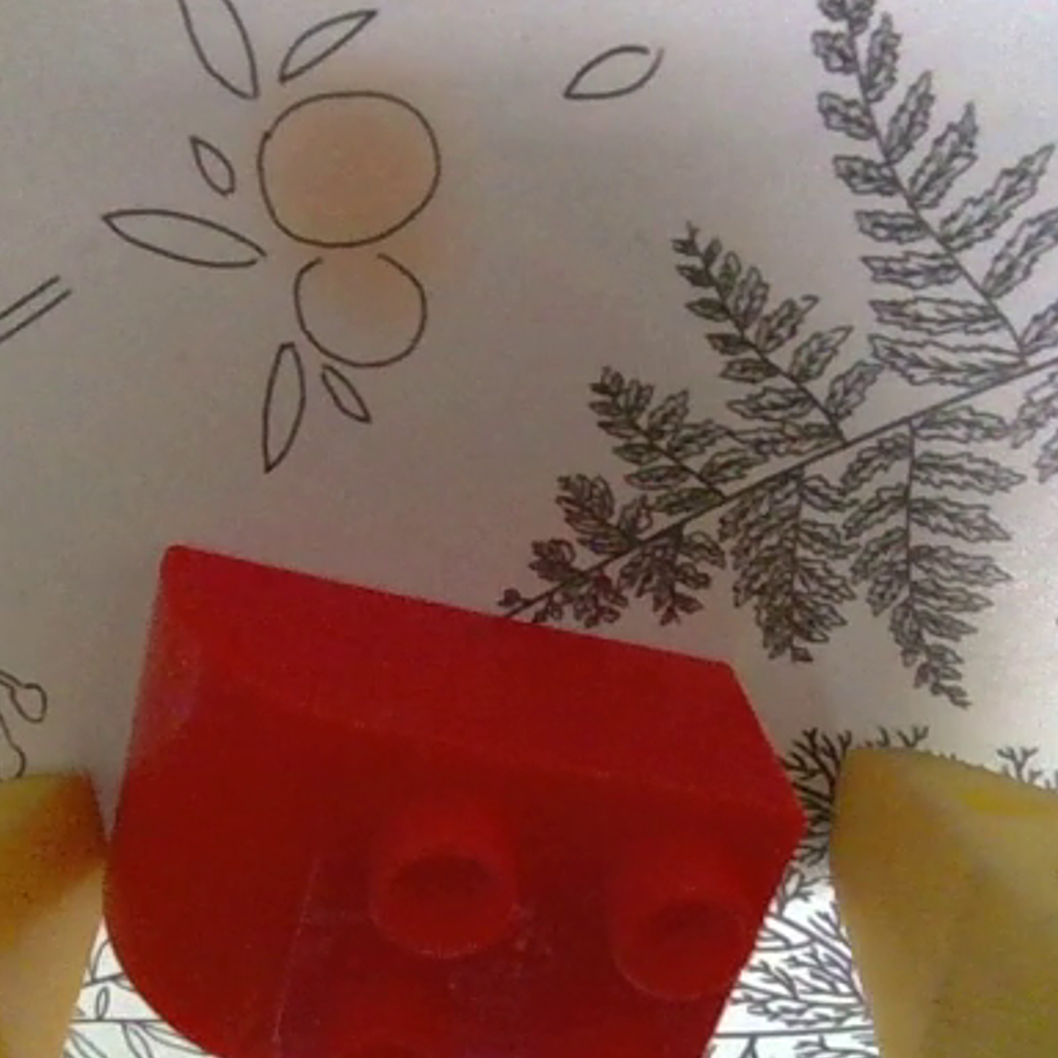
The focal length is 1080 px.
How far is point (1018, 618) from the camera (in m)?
0.088
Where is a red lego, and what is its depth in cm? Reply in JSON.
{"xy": [442, 844], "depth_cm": 6.9}
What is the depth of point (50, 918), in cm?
8.1
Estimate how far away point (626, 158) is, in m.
0.076
